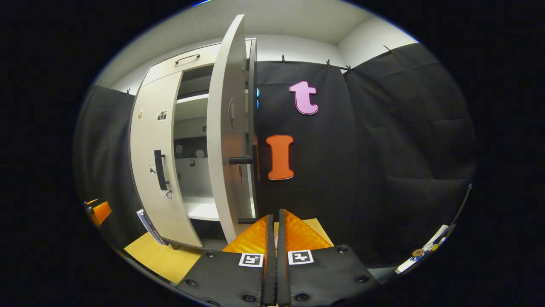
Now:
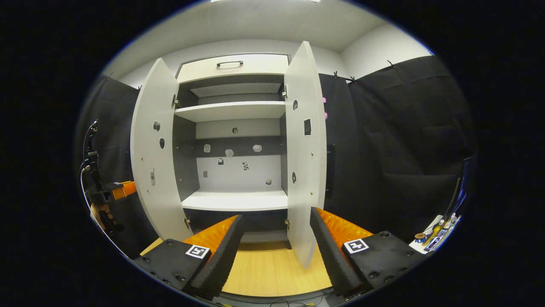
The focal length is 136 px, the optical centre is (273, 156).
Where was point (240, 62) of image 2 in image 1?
[197, 55]
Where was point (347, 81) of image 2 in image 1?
[342, 70]
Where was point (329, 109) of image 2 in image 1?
[320, 101]
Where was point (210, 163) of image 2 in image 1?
[182, 165]
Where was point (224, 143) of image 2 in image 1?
[194, 143]
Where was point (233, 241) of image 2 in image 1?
on the gripper
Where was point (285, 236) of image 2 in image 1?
hidden
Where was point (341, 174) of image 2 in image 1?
[335, 177]
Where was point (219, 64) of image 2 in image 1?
[177, 61]
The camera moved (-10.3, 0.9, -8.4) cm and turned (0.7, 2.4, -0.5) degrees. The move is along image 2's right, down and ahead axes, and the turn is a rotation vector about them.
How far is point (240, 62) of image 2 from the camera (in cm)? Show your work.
In image 1: (197, 55)
Lens distortion: too large to triangulate
Depth by eye ≈ 28.4 cm
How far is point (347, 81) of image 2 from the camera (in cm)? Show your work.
In image 1: (342, 70)
Lens distortion: too large to triangulate
Depth by eye ≈ 63.3 cm
